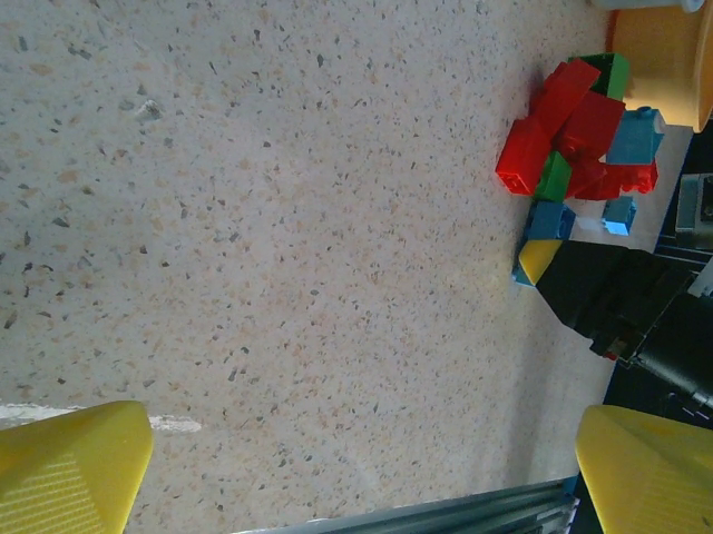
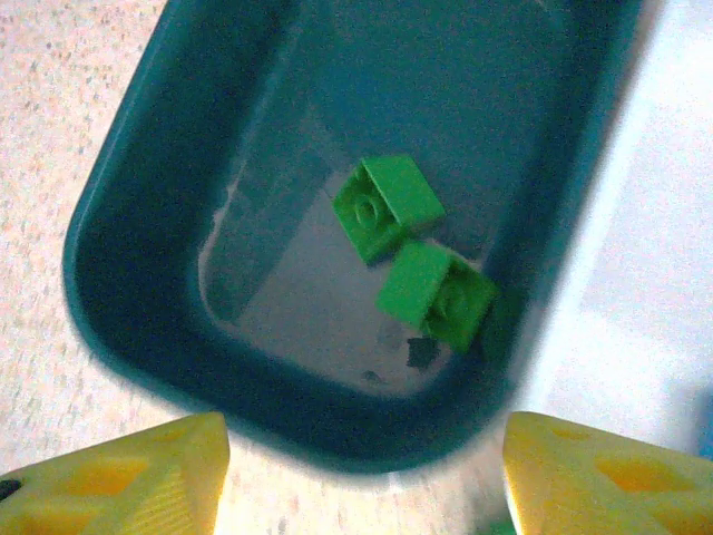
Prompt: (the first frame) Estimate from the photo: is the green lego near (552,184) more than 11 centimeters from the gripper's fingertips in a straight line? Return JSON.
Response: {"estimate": true}

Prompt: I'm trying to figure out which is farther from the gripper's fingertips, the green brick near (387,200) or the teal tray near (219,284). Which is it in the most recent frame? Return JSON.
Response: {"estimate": "teal tray"}

